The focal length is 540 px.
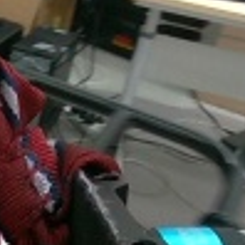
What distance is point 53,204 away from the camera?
0.101 metres

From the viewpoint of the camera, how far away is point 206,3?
4.472ft

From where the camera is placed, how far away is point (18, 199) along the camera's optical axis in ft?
0.317

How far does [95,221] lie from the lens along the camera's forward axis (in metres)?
0.088

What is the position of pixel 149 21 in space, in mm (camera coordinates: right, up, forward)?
(67, 299, 1740)

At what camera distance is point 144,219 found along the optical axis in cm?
168.5

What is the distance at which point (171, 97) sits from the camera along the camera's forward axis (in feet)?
8.530

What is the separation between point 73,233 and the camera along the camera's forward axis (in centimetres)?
9.6

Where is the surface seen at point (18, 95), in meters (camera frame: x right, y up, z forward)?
(-0.021, 0.006, 0.112)

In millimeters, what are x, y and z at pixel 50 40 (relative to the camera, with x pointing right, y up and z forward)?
(-241, 272, 1839)

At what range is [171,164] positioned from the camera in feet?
6.703

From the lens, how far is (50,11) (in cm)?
256.9
